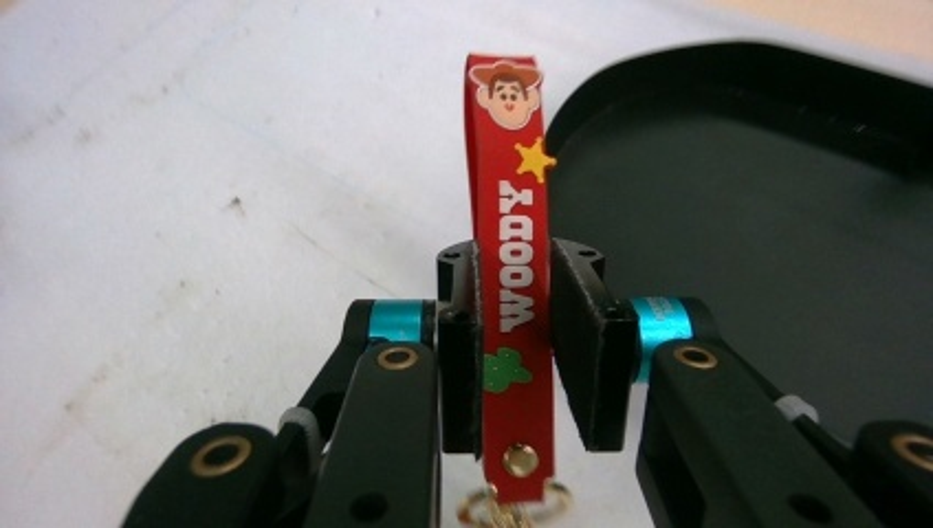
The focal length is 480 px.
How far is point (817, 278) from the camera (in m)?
0.195
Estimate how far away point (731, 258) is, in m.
0.204
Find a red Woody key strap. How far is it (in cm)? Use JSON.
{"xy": [509, 161], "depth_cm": 9.6}
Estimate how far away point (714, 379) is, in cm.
6.4
